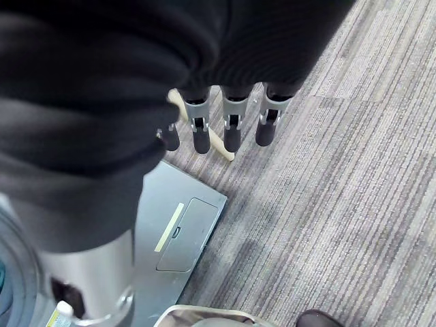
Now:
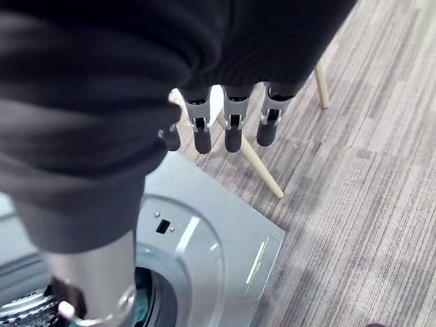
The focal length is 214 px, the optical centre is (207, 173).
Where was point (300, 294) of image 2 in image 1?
[236, 269]
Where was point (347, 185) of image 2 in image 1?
[304, 141]
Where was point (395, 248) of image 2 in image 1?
[351, 214]
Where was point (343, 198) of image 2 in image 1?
[298, 156]
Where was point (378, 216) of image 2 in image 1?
[335, 176]
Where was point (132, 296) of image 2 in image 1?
on the gripper
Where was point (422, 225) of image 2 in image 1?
[390, 184]
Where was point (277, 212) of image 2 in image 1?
[226, 176]
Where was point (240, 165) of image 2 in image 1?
hidden
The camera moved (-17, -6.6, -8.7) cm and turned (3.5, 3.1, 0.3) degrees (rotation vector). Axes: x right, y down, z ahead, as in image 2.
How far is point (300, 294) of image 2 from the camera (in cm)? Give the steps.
Match in image 1: (236, 269)
Lens distortion: small
Without the rotation = (236, 269) rotated by (-3.5, -3.1, -0.3) degrees = (226, 284)
Disparity in x = 226 - 300 = -74 px
Pixels from centre = 226 - 207 = 19 px
Depth = (focal length · move right - pixels from centre · move ahead) / disparity = (214 · (-17) - 19 · (-8.7)) / (-74) = (-3638 - (-165.3)) / (-74) = -3472.7 / (-74) = 46.9 cm
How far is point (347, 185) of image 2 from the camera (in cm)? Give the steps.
Match in image 1: (304, 141)
Lens distortion: small
Without the rotation = (304, 141) rotated by (-3.5, -3.1, -0.3) degrees = (290, 154)
Disparity in x = 290 - 347 = -57 px
Pixels from centre = 290 - 207 = 83 px
Depth = (focal length · move right - pixels from centre · move ahead) / disparity = (214 · (-17) - 83 · (-8.7)) / (-57) = (-3638 - (-722.1)) / (-57) = -2915.9 / (-57) = 51.2 cm
